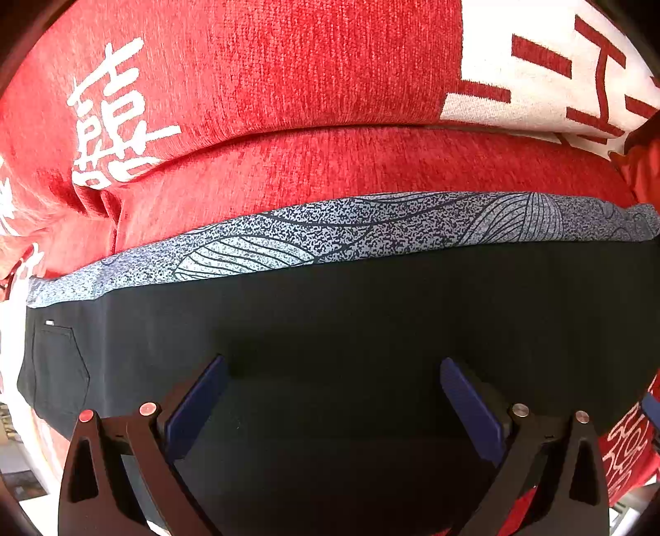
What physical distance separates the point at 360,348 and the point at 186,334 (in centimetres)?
9.3

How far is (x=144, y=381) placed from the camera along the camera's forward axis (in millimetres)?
117

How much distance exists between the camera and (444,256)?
4.78 inches

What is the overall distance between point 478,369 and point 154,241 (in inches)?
9.50

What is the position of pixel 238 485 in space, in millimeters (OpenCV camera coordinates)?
(-48, 105, 92)

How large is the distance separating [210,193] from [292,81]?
0.104 metres

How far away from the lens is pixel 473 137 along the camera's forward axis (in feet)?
0.513

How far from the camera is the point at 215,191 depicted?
17.5 cm

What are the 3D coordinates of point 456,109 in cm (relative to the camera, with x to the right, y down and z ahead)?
(8.7, -11.9, 13.4)

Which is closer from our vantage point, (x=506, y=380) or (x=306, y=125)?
(x=506, y=380)

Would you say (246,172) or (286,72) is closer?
(286,72)

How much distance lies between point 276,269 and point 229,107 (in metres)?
0.118

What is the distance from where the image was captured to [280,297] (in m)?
0.123

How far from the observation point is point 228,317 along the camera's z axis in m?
0.123

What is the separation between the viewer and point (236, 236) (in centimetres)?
12.7

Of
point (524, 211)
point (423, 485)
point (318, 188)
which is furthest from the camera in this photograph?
point (318, 188)

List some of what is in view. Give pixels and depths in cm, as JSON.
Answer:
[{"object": "black pants", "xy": [330, 330], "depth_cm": 11.7}]

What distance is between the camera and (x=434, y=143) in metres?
0.158
